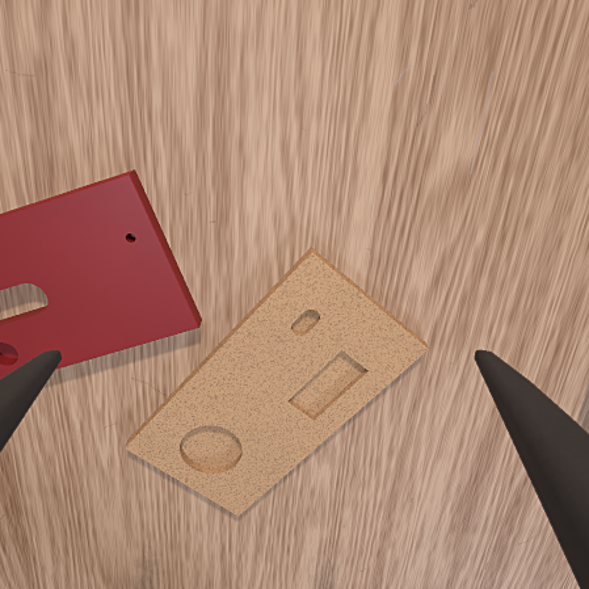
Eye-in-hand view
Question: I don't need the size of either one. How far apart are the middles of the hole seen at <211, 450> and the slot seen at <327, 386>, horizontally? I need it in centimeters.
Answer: 8

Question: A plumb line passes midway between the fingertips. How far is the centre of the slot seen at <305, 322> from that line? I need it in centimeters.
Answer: 7

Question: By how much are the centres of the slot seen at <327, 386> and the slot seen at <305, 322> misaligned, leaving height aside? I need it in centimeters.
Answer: 4

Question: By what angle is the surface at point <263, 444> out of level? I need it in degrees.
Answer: 0

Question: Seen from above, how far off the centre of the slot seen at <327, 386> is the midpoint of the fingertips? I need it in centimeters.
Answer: 11

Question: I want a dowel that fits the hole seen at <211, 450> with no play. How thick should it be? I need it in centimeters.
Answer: 4

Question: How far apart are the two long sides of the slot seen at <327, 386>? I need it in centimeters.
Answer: 2

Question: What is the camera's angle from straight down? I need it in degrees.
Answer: 26

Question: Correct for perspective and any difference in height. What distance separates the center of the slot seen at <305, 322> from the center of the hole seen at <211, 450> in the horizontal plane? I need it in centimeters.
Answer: 10

